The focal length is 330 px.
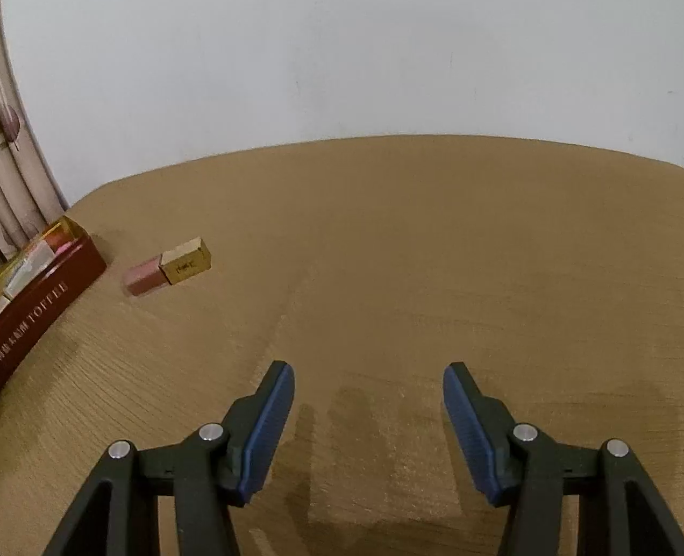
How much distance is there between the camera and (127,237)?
0.320 metres

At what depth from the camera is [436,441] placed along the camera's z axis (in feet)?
0.399

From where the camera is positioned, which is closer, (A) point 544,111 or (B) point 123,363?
(B) point 123,363

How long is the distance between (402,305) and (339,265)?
0.052 m

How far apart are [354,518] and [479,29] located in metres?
0.414

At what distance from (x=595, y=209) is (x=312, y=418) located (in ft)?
0.787

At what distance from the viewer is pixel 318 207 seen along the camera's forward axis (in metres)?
0.261

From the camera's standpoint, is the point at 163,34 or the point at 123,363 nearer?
the point at 123,363

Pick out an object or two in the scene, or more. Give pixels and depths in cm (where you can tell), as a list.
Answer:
- gold cap (169, 268)
- tin (35, 308)
- wooden table (454, 257): 19.0 cm

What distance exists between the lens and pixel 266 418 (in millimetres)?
86

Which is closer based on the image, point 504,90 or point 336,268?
point 336,268

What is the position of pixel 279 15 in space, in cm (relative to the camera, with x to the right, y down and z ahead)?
(-8.3, -31.1, 29.9)

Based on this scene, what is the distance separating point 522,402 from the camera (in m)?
0.122

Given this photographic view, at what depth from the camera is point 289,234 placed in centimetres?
24.4

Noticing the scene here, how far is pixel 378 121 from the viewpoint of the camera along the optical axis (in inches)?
14.46

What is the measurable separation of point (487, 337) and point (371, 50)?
33.1cm

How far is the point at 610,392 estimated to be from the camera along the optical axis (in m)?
0.109

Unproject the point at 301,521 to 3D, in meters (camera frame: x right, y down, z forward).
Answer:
(-0.019, 0.102, 0.110)
